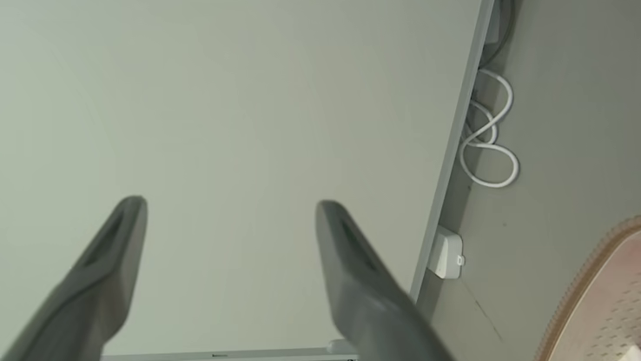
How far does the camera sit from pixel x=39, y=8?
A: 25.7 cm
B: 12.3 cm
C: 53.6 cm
C
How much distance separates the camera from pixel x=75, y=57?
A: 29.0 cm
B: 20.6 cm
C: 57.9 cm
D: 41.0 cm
C
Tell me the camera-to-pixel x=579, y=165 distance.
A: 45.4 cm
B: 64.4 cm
B
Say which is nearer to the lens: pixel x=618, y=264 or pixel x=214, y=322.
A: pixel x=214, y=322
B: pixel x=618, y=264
B
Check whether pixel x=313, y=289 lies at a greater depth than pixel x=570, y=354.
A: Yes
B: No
A
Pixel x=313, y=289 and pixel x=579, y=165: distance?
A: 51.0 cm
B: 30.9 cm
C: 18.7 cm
A
